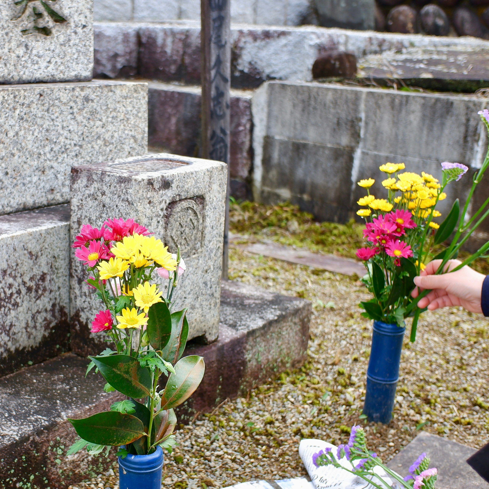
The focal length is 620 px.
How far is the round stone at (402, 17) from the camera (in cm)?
610.2
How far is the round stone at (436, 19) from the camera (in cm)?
603.9
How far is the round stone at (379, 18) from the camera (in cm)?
618.8
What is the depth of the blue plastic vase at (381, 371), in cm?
221.1
